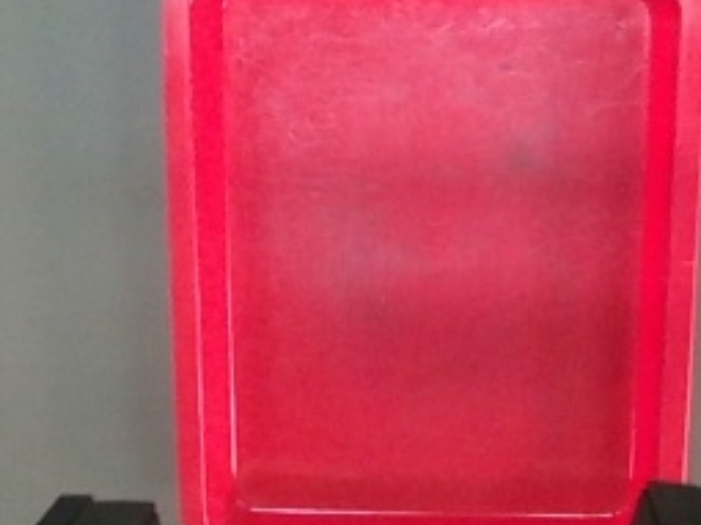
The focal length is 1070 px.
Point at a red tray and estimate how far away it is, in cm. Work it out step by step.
Position in the image: (435, 141)
Endpoints: (170, 257), (693, 264)
Span in the image = sqrt((693 - 170)**2 + (264 - 257)**2) = 523 px
Real span ~ 26.4 cm
Depth = focal length * real span / span in the image = 1070 * 26.4 / 523 = 54.0 cm
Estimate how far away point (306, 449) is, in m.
0.581
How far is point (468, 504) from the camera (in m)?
0.586
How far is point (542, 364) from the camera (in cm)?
57.2
